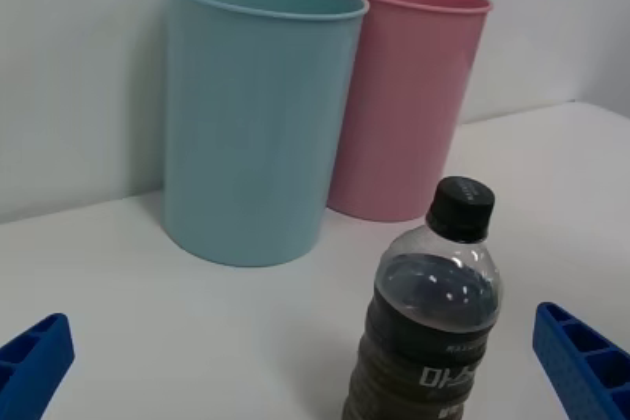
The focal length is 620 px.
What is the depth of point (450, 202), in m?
0.304
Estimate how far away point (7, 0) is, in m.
0.470
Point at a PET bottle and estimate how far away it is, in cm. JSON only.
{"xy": [421, 340], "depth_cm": 31.7}
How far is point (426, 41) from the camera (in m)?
0.544
